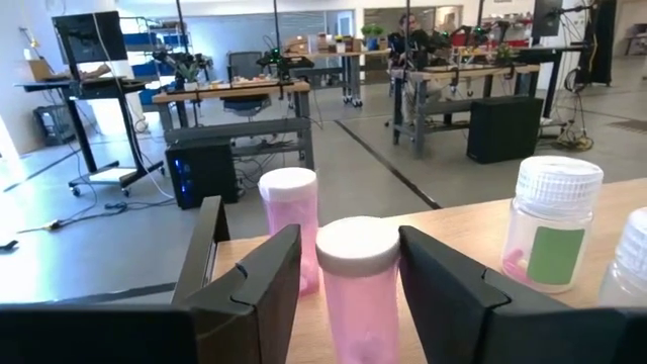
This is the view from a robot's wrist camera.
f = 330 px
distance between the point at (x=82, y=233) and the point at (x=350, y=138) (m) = 2.71
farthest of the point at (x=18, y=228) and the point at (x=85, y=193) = point at (x=85, y=193)
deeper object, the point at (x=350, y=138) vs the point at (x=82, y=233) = point at (x=350, y=138)
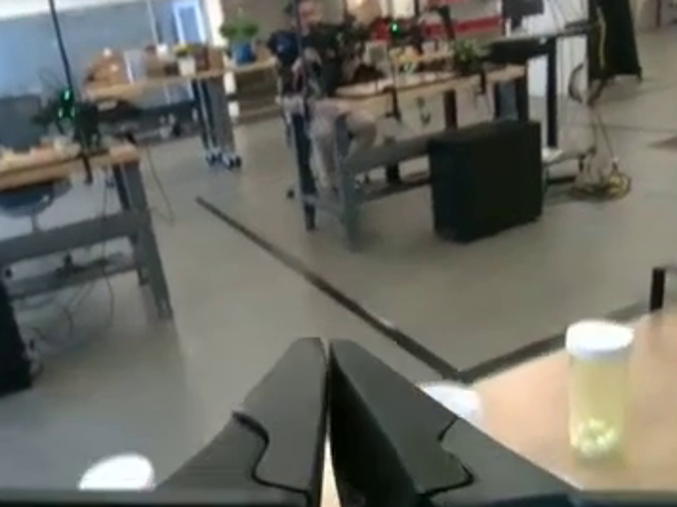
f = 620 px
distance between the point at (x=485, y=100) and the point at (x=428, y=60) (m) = 0.55
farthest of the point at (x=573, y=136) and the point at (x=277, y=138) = point at (x=277, y=138)
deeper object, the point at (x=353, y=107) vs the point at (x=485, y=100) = point at (x=485, y=100)
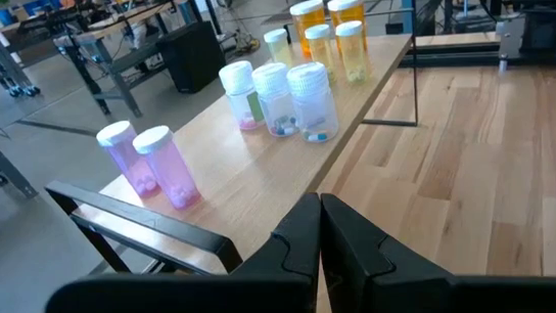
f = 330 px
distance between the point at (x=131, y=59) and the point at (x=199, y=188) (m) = 3.19
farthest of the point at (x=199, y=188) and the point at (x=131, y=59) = point at (x=131, y=59)
